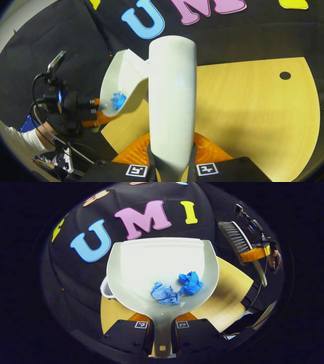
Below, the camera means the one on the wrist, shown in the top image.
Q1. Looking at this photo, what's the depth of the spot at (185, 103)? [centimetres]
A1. 9.6 cm.

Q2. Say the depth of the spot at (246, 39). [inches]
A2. 29.0 in.

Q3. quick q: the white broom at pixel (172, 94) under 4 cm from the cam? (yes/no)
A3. No.

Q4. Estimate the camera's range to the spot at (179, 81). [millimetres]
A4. 94 mm.

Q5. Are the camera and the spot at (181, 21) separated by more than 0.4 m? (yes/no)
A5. Yes.

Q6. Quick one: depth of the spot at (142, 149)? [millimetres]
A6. 107 mm.

